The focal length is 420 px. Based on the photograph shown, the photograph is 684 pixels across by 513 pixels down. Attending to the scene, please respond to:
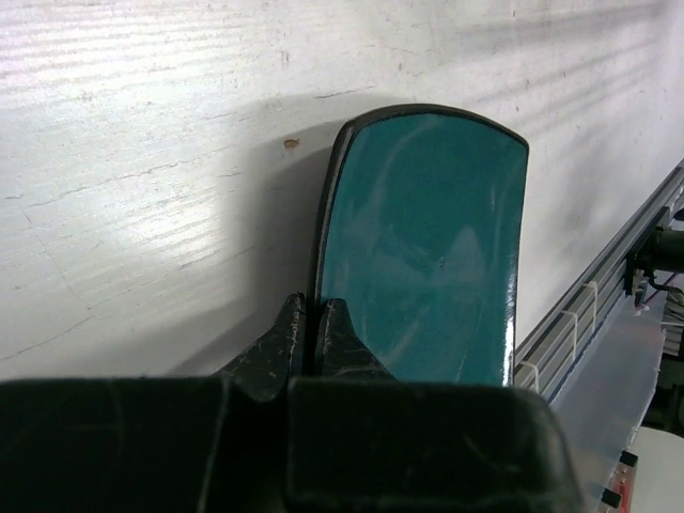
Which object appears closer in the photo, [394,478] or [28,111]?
[394,478]

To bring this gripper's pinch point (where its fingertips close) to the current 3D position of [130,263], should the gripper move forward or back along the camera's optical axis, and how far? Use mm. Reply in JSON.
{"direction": "back", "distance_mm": 26}

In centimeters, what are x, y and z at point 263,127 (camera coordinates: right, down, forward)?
(-2.5, -4.6, 14.6)

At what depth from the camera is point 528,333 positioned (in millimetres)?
360

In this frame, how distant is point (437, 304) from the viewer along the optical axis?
0.212 m

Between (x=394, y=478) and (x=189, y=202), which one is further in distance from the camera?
(x=189, y=202)

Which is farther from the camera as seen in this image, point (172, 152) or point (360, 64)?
point (360, 64)

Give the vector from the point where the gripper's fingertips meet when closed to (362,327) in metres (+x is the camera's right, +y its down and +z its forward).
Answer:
(0.017, 0.011, 0.025)

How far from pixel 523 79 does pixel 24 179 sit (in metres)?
0.280

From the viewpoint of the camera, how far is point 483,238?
23.1 centimetres

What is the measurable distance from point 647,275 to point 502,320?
1.632 feet

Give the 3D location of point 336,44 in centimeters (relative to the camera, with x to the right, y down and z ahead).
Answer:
(0.1, -8.3, 16.1)

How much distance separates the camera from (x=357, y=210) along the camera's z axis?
0.526ft

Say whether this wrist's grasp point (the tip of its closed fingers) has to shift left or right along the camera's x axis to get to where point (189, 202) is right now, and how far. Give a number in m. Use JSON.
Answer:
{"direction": "left", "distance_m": 0.040}

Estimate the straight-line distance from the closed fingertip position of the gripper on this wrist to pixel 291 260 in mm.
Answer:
26

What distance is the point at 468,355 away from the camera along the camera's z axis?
0.769 feet

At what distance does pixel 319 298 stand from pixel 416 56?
0.423 feet

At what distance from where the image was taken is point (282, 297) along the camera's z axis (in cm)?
16.5

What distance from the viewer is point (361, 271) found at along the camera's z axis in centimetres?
16.9

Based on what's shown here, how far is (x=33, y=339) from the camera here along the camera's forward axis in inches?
4.31

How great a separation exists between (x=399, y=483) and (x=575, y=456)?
675 millimetres

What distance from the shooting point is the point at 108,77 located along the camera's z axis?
11.1cm

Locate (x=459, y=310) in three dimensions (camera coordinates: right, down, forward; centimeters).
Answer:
(6.7, 2.7, 22.5)

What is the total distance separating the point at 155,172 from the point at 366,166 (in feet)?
0.245

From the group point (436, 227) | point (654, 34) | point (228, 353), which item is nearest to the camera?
point (228, 353)

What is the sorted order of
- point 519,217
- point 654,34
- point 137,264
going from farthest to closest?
1. point 654,34
2. point 519,217
3. point 137,264

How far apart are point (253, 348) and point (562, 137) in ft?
1.094
